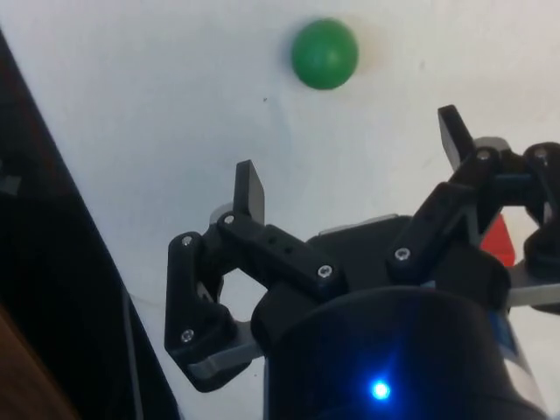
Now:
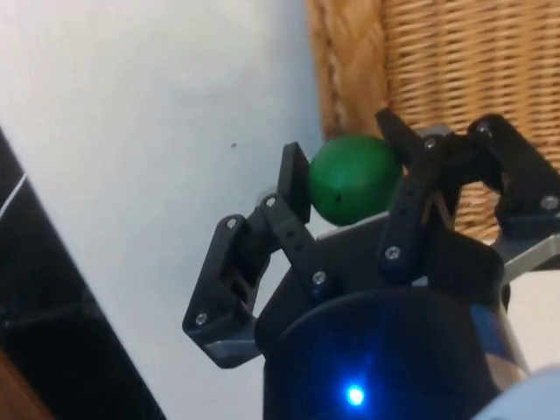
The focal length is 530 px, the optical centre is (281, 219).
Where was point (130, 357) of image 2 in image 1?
[55, 139]
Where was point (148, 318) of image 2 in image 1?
[79, 80]
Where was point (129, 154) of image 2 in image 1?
out of view
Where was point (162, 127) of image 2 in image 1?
out of view
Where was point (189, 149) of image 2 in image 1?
out of view
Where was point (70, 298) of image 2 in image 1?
out of view
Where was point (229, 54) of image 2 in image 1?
out of view
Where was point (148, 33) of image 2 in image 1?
out of view
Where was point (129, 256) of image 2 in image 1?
out of view
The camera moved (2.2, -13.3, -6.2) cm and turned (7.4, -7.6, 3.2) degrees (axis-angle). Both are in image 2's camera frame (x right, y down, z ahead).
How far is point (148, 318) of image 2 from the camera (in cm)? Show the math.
Match in image 1: (79, 80)
Lens distortion: small
With the camera's turn undone = (79, 80) rotated by (-7.4, 7.6, -3.2) degrees = (155, 164)
Parallax in y = 164 - 318 = -154 px
Pixels from centre = 164 - 219 = -55 px
Depth = (focal length × move down - pixels from centre × move ahead) / parallax = (530 × (-13.3) - (-55) × (-6.2)) / (-154) = (-7049 - 341) / (-154) = -7390 / (-154) = 48.0 cm
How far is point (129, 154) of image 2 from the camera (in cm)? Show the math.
Match in image 1: out of view, so can't triangulate
Estimated depth ≈ 37.7 cm
